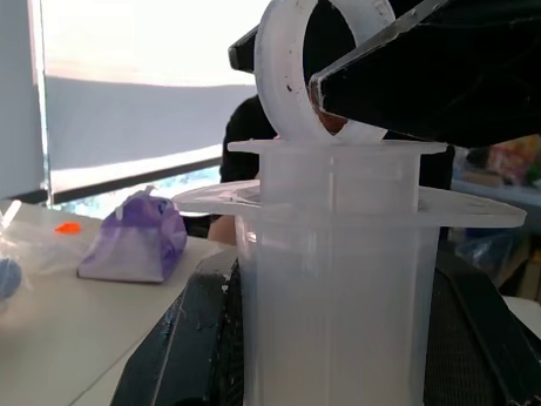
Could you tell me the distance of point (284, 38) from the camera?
0.250 ft

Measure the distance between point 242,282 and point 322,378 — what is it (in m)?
0.022

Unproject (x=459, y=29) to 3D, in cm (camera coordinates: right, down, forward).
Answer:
(2.7, -2.5, 6.6)

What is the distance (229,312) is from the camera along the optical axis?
0.077 metres

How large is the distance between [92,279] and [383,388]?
49.2 cm

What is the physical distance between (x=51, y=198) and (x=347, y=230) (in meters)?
1.071

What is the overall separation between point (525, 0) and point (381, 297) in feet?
0.164

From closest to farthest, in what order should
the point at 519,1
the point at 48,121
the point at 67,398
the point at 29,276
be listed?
the point at 519,1
the point at 67,398
the point at 29,276
the point at 48,121

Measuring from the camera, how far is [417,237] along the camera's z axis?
7.6 centimetres

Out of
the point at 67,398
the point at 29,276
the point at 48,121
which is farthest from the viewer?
the point at 48,121

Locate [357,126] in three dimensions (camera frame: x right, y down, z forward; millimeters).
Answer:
(15, -13, 78)

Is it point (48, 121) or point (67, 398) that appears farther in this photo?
point (48, 121)

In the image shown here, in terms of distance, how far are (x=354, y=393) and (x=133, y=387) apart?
4.0cm

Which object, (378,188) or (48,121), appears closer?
(378,188)

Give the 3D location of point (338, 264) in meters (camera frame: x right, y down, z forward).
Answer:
(0.011, 0.010, 0.075)

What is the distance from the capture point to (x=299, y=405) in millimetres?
82

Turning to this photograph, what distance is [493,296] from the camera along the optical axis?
71mm

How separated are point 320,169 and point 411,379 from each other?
42mm

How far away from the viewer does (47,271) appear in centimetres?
51.9

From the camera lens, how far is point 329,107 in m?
0.075

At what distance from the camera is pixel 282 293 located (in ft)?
0.261

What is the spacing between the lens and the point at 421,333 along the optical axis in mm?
80

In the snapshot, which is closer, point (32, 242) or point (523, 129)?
point (523, 129)
